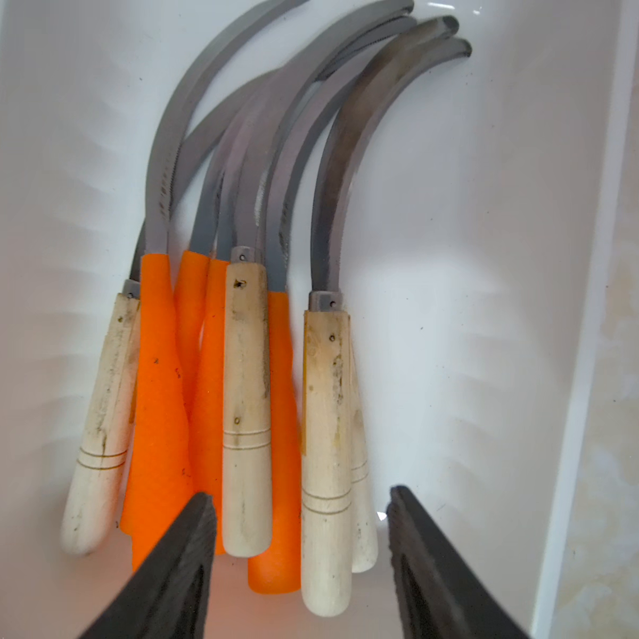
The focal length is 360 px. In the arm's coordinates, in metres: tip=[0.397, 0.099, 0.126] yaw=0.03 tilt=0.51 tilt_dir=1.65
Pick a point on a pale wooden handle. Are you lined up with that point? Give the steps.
Pale wooden handle: at (92, 502)
Where the gripper would land: (309, 434)
Offset right in the picture ≈ -0.113 m
Offset up in the picture ≈ -0.039 m
Picture right, in the arm's axes = (cos(yaw), sin(yaw)) = (cos(0.03), sin(0.03)) = (1.000, 0.030)
Picture up, in the arm's axes = (-sin(yaw), cos(yaw)) = (-0.030, 1.000)
Move = offset right × picture right + offset up × picture up = -0.113 × (1.000, 0.030) + (-0.039) × (-0.030, 1.000) = (-0.112, -0.042) m
Target = tip + move = (0.397, 0.099) + (-0.112, -0.042) = (0.285, 0.057) m
Distance to move = √((-0.112)² + (-0.042)²) = 0.120 m
Lined up (within 0.02 m)? 0.120 ≥ 0.02, so no
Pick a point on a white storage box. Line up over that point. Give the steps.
White storage box: at (482, 205)
Where the gripper would land: (309, 434)
Offset right in the picture ≈ 0.094 m
Offset up in the picture ≈ 0.110 m
Picture right, in the arm's axes = (cos(yaw), sin(yaw)) = (cos(0.03), sin(0.03)) = (1.000, 0.030)
Picture up, in the arm's axes = (-sin(yaw), cos(yaw)) = (-0.030, 1.000)
Move = offset right × picture right + offset up × picture up = 0.094 × (1.000, 0.030) + 0.110 × (-0.030, 1.000) = (0.091, 0.113) m
Target = tip + move = (0.397, 0.099) + (0.091, 0.113) = (0.488, 0.212) m
Distance to move = √(0.091² + 0.113²) = 0.145 m
Lined up to begin with (within 0.02 m)? 0.145 ≥ 0.02, so no
